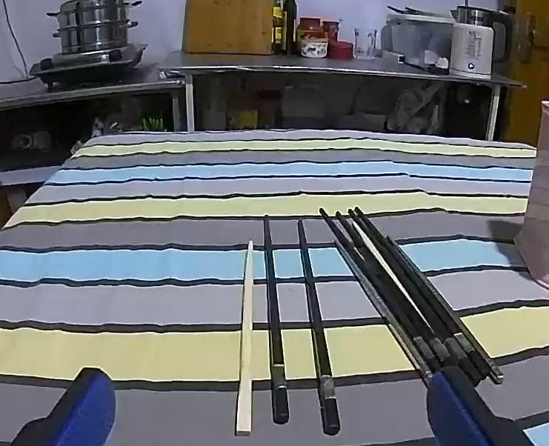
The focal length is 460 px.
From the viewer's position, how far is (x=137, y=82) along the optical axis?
3.998ft

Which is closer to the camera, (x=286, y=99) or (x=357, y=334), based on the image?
(x=357, y=334)

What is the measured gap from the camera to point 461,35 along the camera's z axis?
4.237ft

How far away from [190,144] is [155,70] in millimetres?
838

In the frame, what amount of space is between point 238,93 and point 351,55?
17.30 inches

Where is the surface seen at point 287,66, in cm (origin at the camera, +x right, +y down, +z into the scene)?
(3.8, -47.3, 131.8)

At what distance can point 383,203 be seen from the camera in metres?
0.462

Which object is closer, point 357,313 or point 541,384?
point 541,384

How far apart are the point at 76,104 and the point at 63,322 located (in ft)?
4.262

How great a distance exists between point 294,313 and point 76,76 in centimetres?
120.7

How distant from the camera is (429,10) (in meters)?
1.632

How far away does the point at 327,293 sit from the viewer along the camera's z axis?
32.4cm

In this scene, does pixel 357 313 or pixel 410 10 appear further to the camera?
pixel 410 10

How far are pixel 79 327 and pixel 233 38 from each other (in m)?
1.480

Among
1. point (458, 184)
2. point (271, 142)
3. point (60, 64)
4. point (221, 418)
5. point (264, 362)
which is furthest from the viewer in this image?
point (60, 64)

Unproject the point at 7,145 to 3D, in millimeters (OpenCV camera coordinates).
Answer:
(-908, -276, 1350)

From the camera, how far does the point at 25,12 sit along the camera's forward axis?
145.7 cm

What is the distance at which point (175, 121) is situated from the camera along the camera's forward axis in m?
1.299

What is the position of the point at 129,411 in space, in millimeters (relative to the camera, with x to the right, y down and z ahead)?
(-78, 101, 221)

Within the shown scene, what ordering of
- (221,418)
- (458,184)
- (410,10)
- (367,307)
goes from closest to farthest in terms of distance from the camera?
(221,418)
(367,307)
(458,184)
(410,10)

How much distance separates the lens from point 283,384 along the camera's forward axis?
0.245m

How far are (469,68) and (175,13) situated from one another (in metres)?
1.062

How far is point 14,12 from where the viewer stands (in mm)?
1444
